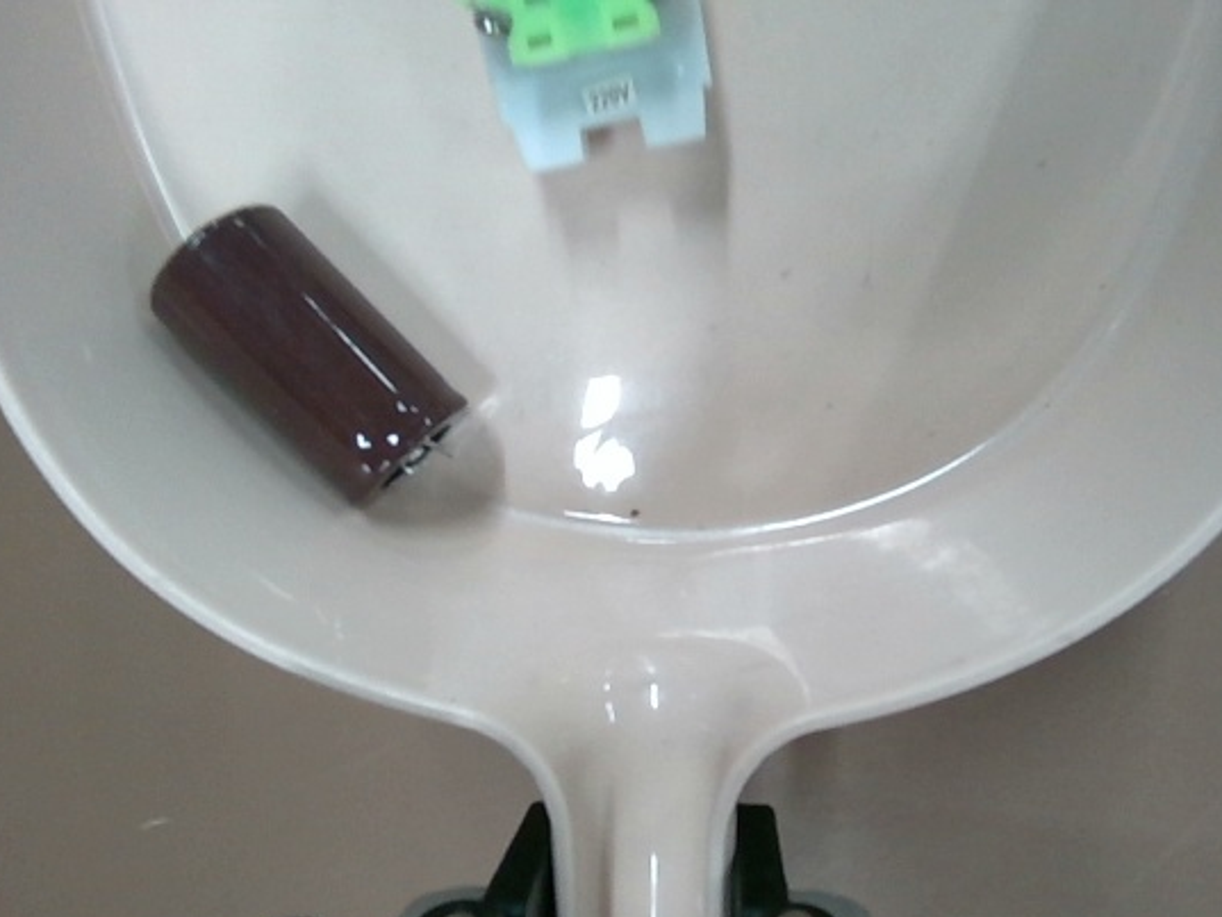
**Scanning this photo from top to bottom, which of the cylinder at pixel (310, 353) or the white component do you reach last?**
the cylinder

**Suppose this picture is shown in an ordinary, unmirrored preview. Does the white component appear on the right or left side of the cylinder at pixel (310, 353)?**
right

**Suppose the cylinder at pixel (310, 353) and the white component trade spots. Would the cylinder at pixel (310, 353) then be the one farther right in the image?**
yes

